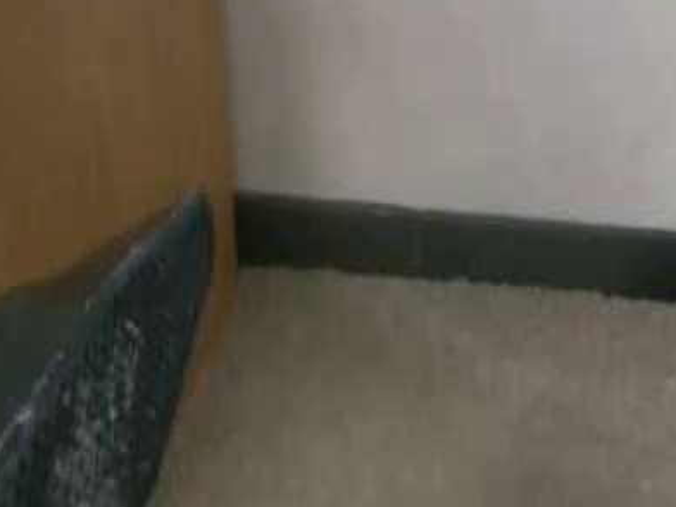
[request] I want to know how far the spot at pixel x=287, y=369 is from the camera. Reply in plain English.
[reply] Seen from the camera, the spot at pixel x=287, y=369 lies at a depth of 67.8cm.
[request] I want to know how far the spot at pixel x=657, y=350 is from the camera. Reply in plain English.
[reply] Seen from the camera, the spot at pixel x=657, y=350 lies at a depth of 66.6cm.
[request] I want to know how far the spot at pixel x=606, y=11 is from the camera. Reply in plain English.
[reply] Seen from the camera, the spot at pixel x=606, y=11 lies at a depth of 61.7cm.
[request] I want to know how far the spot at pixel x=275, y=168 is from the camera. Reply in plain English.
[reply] Seen from the camera, the spot at pixel x=275, y=168 lies at a depth of 73.9cm.
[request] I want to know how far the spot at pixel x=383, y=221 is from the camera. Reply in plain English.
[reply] Seen from the camera, the spot at pixel x=383, y=221 lies at a depth of 73.1cm.
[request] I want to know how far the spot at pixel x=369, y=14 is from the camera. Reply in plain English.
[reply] Seen from the camera, the spot at pixel x=369, y=14 lies at a depth of 66.3cm.
